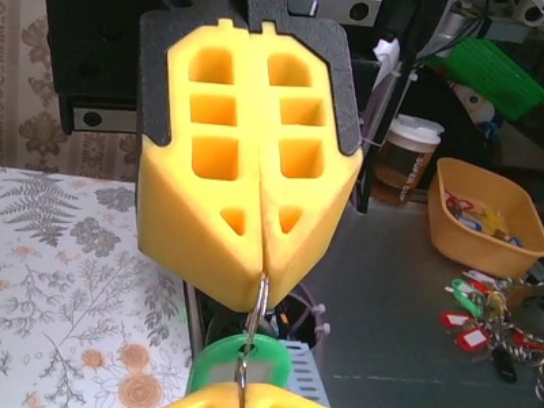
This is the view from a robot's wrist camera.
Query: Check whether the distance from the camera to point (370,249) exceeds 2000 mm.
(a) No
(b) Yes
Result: a
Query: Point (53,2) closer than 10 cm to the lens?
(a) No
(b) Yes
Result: a
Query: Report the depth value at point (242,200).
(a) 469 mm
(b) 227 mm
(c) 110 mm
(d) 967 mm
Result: c
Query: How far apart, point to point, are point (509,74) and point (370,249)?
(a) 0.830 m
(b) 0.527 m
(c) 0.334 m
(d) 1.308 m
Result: a
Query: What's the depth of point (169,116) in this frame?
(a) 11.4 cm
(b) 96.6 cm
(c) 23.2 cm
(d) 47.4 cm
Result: a
